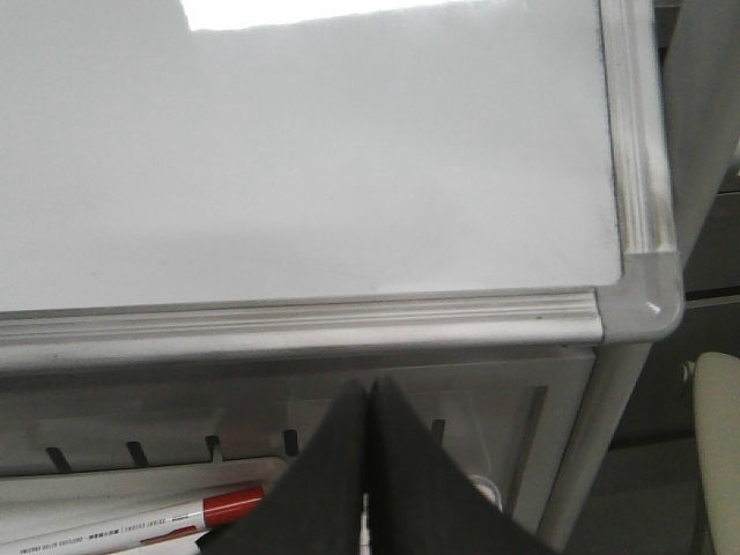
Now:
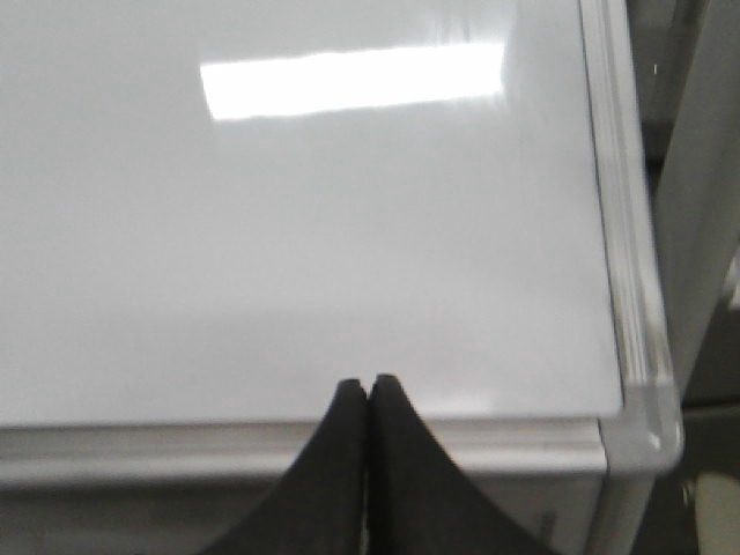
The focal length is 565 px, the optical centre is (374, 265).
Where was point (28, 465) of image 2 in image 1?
out of view
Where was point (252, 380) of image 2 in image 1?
[230, 259]
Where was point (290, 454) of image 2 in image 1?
[274, 333]
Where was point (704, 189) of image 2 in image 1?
[719, 41]
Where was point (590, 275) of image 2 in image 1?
[591, 143]
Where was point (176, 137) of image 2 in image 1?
out of view
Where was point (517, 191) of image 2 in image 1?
[515, 51]
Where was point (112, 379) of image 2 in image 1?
[78, 259]
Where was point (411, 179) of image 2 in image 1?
[397, 38]
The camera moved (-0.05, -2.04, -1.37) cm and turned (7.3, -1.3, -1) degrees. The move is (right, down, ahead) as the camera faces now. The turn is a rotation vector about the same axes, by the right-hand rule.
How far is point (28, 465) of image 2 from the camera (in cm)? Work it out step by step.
Same point in image 1: out of view, so can't triangulate
Depth by eye ≈ 19.6 cm
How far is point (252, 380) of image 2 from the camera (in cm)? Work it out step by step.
Same point in image 1: (230, 259)
Lens distortion: small
Without the rotation = (230, 259) rotated by (-7.3, 1.3, 1) degrees = (242, 329)
Parallax in y = 329 - 380 = -51 px
Pixels from centre = 329 - 265 = 64 px
Depth = (focal length * move down - pixels from centre * move ahead) / parallax = (565 * (-2.04) - 64 * (-1.37)) / (-51) = (-1152.6 - (-87.68)) / (-51) = -1064.92 / (-51) = 20.9 cm
